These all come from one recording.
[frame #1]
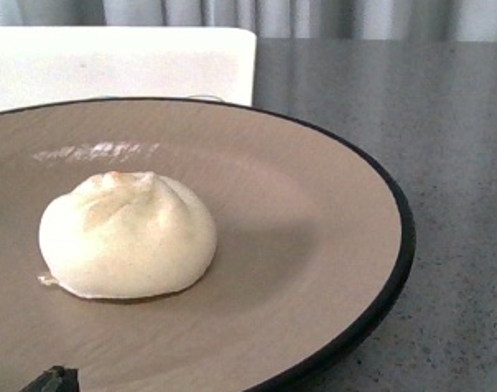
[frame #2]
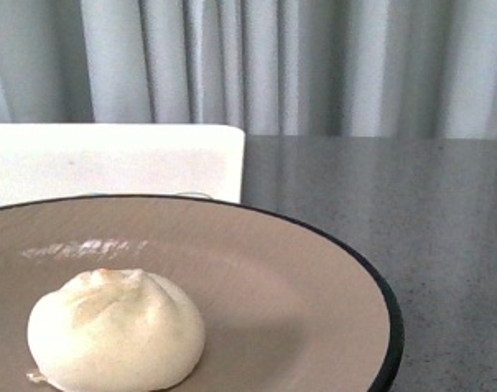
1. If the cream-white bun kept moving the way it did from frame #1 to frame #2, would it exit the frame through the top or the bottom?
the bottom
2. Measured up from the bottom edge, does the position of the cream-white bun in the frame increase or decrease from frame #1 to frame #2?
decrease
